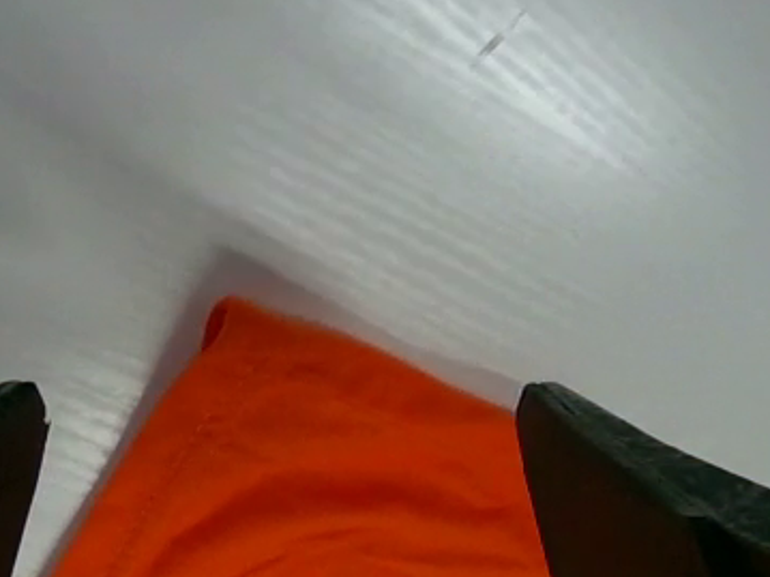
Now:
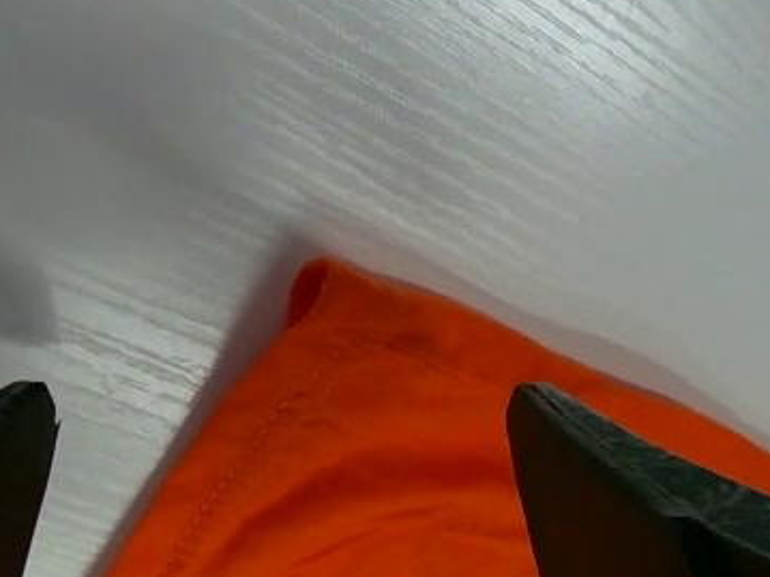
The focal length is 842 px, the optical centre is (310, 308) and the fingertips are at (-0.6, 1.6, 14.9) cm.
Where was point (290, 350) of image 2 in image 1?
[200, 377]
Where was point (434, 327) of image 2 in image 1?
[330, 357]
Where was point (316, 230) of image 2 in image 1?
[225, 270]
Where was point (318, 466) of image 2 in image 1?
[236, 488]
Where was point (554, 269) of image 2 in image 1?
[438, 307]
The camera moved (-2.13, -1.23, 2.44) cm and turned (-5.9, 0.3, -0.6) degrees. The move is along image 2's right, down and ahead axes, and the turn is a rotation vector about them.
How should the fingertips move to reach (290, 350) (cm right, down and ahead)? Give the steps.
In image 1: (200, 377)
Lens distortion: small
Without the rotation = (200, 377) rotated by (5.9, -0.3, 0.6) degrees = (196, 289)
Parallax in x = 196 - 290 = -94 px
Pixels from centre = 196 - 310 = -114 px
Depth = (focal length × move right - pixels from centre × move ahead) / parallax = (842 × (-2.13) - (-114) × 2.44) / (-94) = (-1793.46 - (-278.16)) / (-94) = -1515.3 / (-94) = 16.1 cm
Right of the camera = (x - centre x) × depth / focal length = (290 - 310) × 16.1 / 842 = -0.4 cm
Down from the camera = (y - centre y) × depth / focal length = (350 - 308) × 16.1 / 842 = 0.8 cm
From the fingertips = (right, down, depth) - fingertips = (-0.4, 0.8, 16.1) - (-0.6, 1.6, 14.9) = (0.2, -0.8, 1.2) cm
Between the fingers? maybe
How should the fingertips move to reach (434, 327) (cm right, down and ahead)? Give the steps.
In image 1: (330, 357)
Lens distortion: small
Without the rotation = (330, 357) rotated by (5.9, -0.3, 0.6) degrees = (326, 270)
Parallax in x = 326 - 434 = -108 px
Pixels from centre = 326 - 310 = 16 px
Depth = (focal length × move right - pixels from centre × move ahead) / parallax = (842 × (-2.13) - 16 × 2.44) / (-108) = (-1793.46 - 39.04) / (-108) = -1832.5 / (-108) = 17.0 cm
Right of the camera = (x - centre x) × depth / focal length = (434 - 310) × 17.0 / 842 = 2.5 cm
Down from the camera = (y - centre y) × depth / focal length = (327 - 308) × 17.0 / 842 = 0.4 cm
From the fingertips = (right, down, depth) - fingertips = (2.5, 0.4, 17.0) - (-0.6, 1.6, 14.9) = (3.1, -1.2, 2.1) cm
Between the fingers? no
